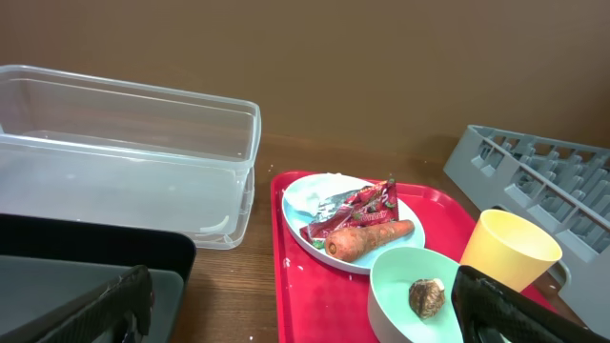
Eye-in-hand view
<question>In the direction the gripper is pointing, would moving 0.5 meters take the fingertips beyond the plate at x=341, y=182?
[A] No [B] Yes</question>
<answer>B</answer>
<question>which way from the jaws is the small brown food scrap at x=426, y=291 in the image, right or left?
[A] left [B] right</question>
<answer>B</answer>
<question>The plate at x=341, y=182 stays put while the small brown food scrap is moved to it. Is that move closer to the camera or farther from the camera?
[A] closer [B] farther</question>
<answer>B</answer>
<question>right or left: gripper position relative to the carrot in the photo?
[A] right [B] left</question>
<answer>B</answer>
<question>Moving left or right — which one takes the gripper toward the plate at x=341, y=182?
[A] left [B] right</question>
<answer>B</answer>
